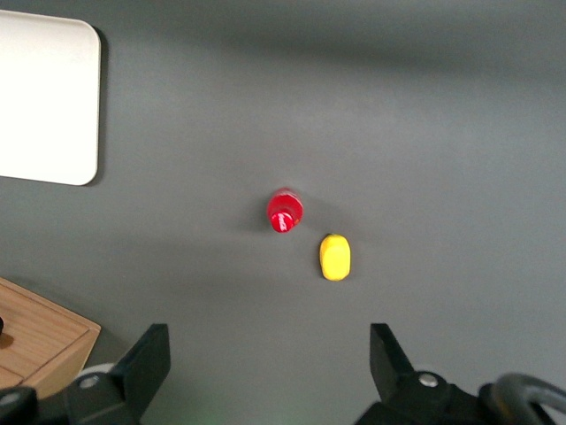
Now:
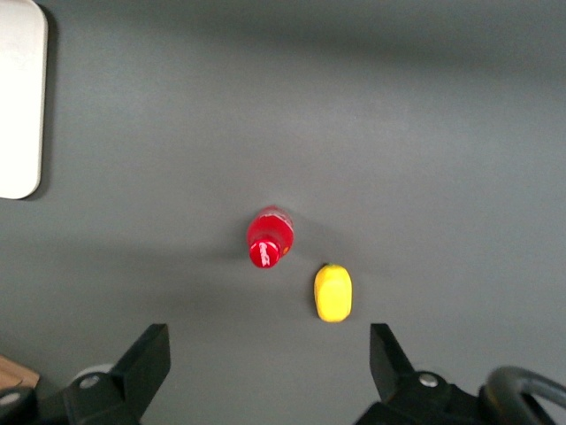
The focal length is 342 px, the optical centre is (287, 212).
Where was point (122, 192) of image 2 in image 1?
[163, 178]
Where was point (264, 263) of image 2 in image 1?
[282, 228]
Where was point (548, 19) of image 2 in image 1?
[513, 28]
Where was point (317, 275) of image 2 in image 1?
[322, 243]
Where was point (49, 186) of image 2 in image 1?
[104, 175]
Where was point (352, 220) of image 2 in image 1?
[350, 198]
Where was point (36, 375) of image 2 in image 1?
[99, 326]
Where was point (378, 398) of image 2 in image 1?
on the gripper
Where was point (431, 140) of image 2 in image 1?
[415, 131]
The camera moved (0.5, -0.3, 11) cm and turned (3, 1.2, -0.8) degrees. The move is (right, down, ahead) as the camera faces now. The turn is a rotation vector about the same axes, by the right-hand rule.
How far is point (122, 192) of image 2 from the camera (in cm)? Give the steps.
Match in image 1: (163, 178)
Lens distortion: small
With the camera's turn undone = (163, 178) rotated by (-3, -1.2, 0.8) degrees = (156, 194)
Shift in x = 156 - 122 = 34 px
Pixels from centre = 156 - 287 = -131 px
Depth = (focal length · move right - pixels from centre · move ahead) / shift = (342 · 0.5 - (-131) · 11) / 34 = (171 - (-1441)) / 34 = 1612 / 34 = 47.4 cm
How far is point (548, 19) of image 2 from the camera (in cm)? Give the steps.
Match in image 1: (513, 28)
Lens distortion: small
With the camera's turn undone = (513, 28) rotated by (-3, -1.2, 0.8) degrees = (500, 56)
Shift in x = 500 - 548 = -48 px
Pixels from centre = 500 - 287 = 213 px
Depth = (focal length · move right - pixels from centre · move ahead) / shift = (342 · 0.5 - 213 · 11) / (-48) = (171 - 2343) / (-48) = -2172 / (-48) = 45.2 cm
